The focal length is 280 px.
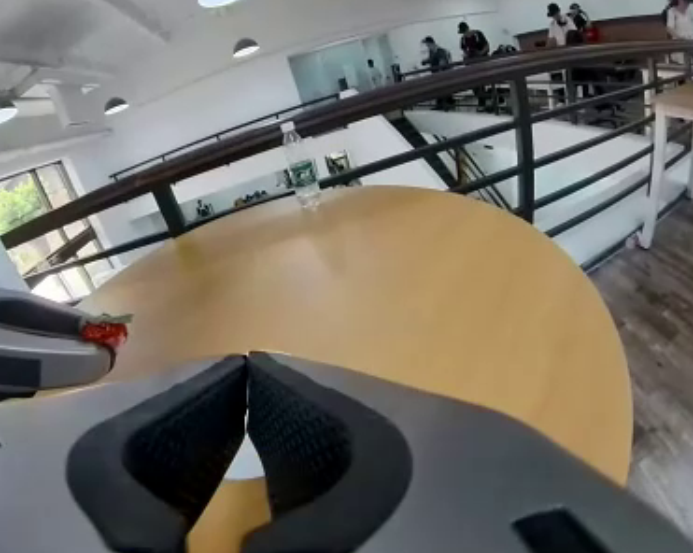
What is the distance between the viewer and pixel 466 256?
0.462 metres

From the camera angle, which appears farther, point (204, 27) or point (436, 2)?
point (436, 2)

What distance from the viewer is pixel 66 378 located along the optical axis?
0.370ft

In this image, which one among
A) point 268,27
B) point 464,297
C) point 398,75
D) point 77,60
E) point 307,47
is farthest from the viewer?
point 398,75

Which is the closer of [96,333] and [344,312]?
[96,333]

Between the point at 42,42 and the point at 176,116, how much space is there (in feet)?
10.246

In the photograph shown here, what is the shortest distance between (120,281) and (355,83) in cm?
673.8

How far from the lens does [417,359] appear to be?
1.097 feet

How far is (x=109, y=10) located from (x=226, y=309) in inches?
207.95

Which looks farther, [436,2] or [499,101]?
[436,2]

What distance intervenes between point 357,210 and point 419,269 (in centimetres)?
27.5

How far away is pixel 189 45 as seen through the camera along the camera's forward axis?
395.9 centimetres

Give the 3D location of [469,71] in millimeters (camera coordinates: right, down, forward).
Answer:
(475, -662, 837)

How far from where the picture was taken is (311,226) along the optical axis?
656 millimetres

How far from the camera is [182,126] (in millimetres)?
4764

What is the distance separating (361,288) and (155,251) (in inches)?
25.54

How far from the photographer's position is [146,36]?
3282 mm

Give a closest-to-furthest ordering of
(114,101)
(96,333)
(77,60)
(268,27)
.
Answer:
(96,333)
(77,60)
(114,101)
(268,27)

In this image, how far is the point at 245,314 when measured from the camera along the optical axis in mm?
438

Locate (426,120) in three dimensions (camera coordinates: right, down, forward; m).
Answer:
(1.890, -3.203, 5.649)

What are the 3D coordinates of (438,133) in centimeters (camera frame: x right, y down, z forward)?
(203.3, -281.7, 552.9)

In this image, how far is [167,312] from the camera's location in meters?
0.462

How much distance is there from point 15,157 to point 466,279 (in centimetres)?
616.0
